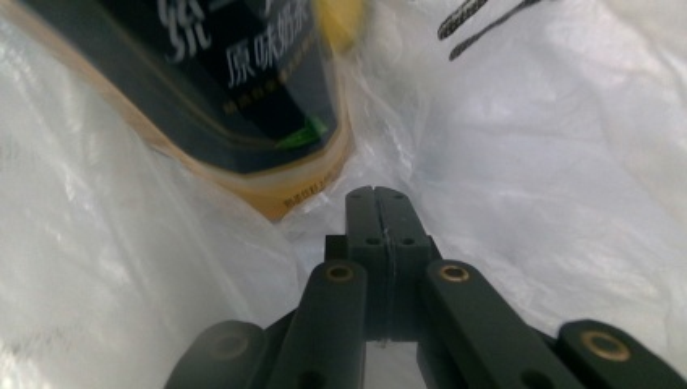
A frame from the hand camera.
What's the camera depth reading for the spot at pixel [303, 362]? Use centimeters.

5 cm

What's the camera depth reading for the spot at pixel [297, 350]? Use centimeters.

5 cm

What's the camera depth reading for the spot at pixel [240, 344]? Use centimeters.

5 cm

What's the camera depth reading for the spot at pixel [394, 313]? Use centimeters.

8 cm

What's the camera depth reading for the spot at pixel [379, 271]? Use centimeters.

8 cm

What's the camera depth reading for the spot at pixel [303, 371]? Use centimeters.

5 cm

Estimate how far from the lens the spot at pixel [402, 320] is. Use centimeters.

8 cm

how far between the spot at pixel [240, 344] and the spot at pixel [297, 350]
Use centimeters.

1 cm

